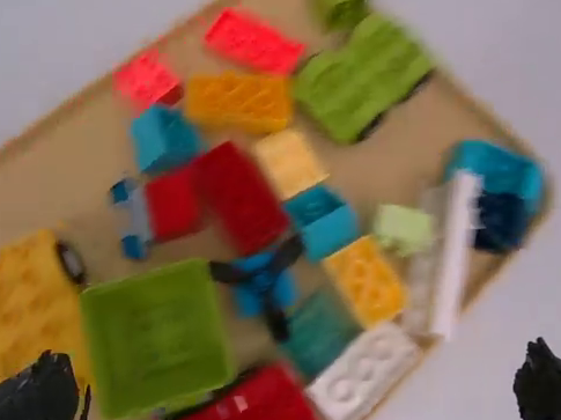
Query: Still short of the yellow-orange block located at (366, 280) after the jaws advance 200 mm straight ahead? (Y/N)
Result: N.
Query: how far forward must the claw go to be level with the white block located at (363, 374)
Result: Roughly 121 mm.
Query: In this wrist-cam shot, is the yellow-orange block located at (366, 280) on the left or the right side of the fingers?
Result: Right.
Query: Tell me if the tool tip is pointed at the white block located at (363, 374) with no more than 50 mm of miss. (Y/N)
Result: N.
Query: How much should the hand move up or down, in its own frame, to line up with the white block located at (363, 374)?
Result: 122 mm down.
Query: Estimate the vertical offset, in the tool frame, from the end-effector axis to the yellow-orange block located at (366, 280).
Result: 78 mm down.
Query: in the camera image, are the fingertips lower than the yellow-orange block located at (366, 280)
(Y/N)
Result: Y.
